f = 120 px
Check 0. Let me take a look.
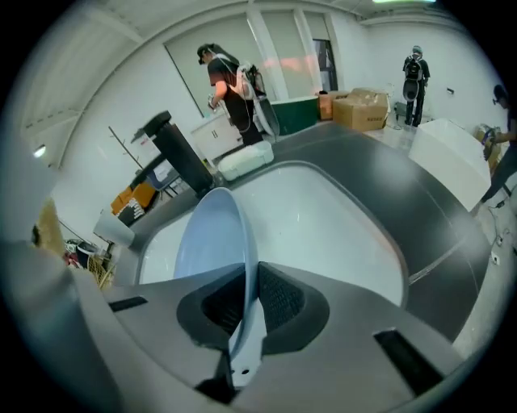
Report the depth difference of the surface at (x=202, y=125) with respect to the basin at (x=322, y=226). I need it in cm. 150.7
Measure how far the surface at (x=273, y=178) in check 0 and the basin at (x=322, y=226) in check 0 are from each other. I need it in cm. 13.2
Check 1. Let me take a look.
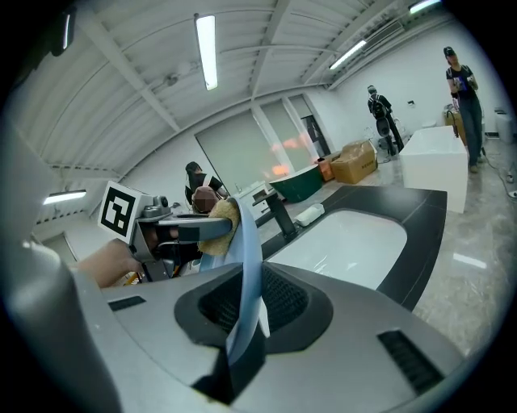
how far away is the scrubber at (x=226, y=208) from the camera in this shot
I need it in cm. 19.2
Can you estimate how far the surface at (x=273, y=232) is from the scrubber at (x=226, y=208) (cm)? 197.0
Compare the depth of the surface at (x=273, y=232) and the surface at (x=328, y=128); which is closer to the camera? surface at (x=273, y=232)
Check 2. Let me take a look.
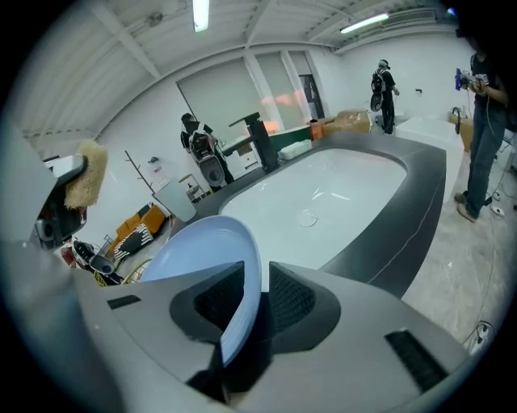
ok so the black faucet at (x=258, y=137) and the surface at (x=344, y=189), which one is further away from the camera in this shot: black faucet at (x=258, y=137)
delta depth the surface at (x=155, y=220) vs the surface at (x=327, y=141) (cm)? 183.7
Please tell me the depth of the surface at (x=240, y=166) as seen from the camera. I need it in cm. 229.7
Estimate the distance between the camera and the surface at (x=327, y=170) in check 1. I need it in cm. 254.4
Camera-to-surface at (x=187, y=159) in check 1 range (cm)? 245.8
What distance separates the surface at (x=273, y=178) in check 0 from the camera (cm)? 24.2
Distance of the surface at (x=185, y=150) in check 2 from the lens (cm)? 221.2
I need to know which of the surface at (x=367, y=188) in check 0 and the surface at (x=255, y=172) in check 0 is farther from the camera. surface at (x=255, y=172) in check 0
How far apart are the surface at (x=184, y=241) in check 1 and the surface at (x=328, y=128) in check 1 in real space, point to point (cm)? 433.1
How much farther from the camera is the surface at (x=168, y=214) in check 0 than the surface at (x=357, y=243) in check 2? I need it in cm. 15.3
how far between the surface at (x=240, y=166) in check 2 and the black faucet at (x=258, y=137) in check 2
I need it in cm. 204.2
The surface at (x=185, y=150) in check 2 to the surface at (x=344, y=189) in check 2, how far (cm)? 283.2
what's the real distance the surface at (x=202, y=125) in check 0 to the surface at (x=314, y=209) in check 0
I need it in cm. 218.6
